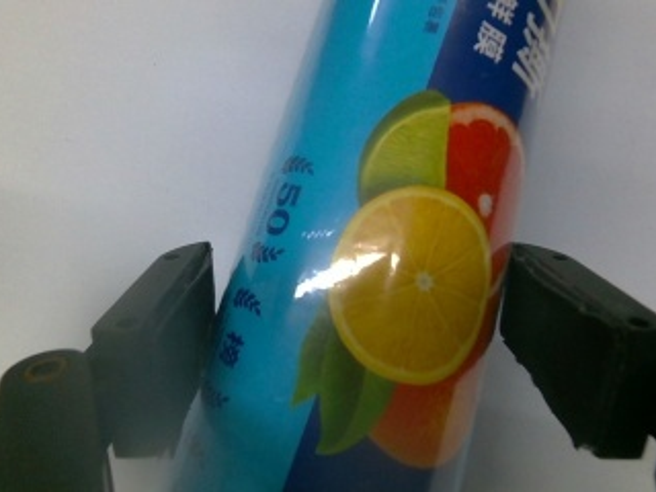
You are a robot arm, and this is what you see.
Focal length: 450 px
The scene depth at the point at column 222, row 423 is 71 mm.
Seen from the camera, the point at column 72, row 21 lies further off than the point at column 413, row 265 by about 91 mm.
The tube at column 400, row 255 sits 68 mm from the camera.
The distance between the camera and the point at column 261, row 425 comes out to 67 mm.
